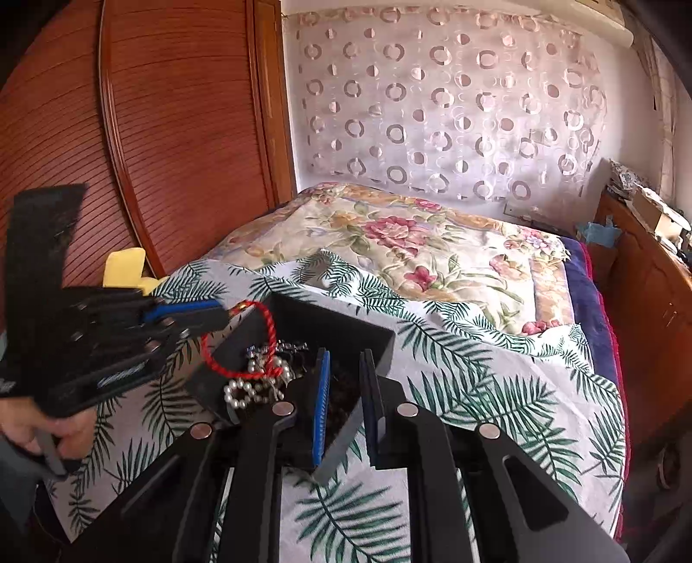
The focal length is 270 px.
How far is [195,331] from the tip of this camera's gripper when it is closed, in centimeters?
10.3

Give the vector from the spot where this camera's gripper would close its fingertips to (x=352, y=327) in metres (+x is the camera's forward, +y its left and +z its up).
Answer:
(0.094, -0.006, 0.007)

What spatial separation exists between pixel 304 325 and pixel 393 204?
1122mm

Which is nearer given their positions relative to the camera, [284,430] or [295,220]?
[284,430]

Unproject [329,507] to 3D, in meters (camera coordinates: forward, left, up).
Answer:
(0.152, 0.011, -0.161)

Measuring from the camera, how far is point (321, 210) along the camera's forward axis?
3.822 ft

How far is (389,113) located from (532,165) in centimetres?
107.7

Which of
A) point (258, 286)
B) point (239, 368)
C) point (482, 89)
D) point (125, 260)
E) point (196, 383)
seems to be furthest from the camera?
point (482, 89)

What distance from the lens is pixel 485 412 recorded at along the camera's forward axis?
0.649 ft

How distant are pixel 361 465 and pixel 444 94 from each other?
1.967 metres

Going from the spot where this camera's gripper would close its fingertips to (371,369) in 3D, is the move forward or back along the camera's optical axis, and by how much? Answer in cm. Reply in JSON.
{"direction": "back", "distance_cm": 2.4}

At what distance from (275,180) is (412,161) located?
1054mm

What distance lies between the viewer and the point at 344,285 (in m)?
0.720

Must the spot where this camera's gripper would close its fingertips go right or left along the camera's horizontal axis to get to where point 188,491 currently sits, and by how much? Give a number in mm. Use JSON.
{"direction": "left", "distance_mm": 40}

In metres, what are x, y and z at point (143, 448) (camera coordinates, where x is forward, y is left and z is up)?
(0.175, 0.203, -0.157)

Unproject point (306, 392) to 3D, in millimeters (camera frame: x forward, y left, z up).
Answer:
(92, 14, -36)

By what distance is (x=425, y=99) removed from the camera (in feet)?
4.613

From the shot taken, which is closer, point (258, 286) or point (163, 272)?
point (258, 286)

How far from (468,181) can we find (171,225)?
183.1cm

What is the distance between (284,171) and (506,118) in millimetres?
1779

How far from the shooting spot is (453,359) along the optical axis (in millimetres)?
248

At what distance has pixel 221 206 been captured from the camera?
1.016 meters

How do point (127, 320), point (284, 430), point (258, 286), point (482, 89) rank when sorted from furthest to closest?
point (482, 89), point (258, 286), point (127, 320), point (284, 430)

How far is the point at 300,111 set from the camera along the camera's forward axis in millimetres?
1810

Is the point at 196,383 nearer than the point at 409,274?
Yes

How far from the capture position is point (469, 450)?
2.58 inches

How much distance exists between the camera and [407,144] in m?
1.682
